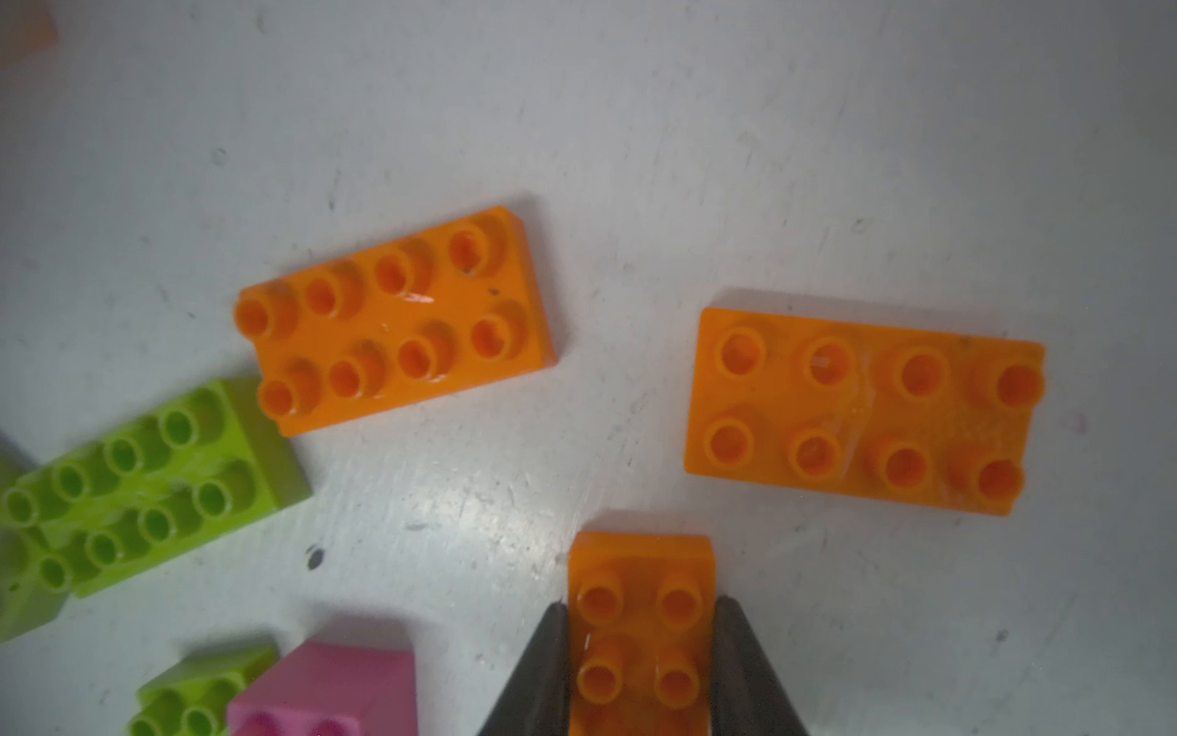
- I'm curious how long the orange brick located at (840, 407) is. Tell me briefly.
- 5.9cm, roughly.
- For this image, determine the depth of the pink square located at (333, 691). Tell me briefly.
- Roughly 9.0cm from the viewpoint.
- From the camera, how far is the green brick located at (194, 471)? Tell me briefly.
- 9.2cm, roughly.
